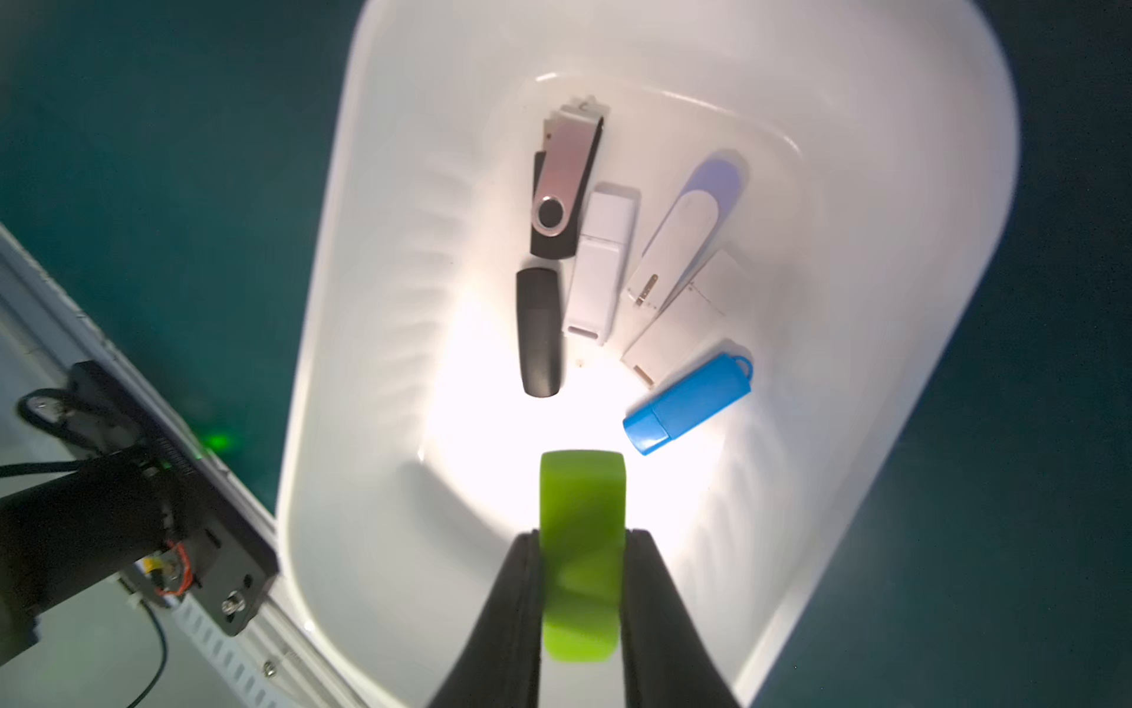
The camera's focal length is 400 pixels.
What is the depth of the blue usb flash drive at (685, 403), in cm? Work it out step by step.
Actual size ≈ 5.5 cm
Edge pixels: (630, 439), (750, 362)
Size in pixels = sqrt((750 - 630)^2 + (439 - 362)^2) = 143 px
Depth = focal length * actual size / size in pixels = 400 * 5.5 / 143 = 15.4 cm
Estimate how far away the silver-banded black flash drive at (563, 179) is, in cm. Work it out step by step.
Actual size ≈ 2.1 cm
Edge pixels: (535, 173), (586, 184)
Size in pixels = sqrt((586 - 535)^2 + (184 - 173)^2) = 52 px
Depth = focal length * actual size / size in pixels = 400 * 2.1 / 52 = 16.2 cm
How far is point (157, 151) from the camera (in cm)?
23.3
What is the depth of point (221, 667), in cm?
28.1
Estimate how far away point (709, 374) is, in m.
0.154
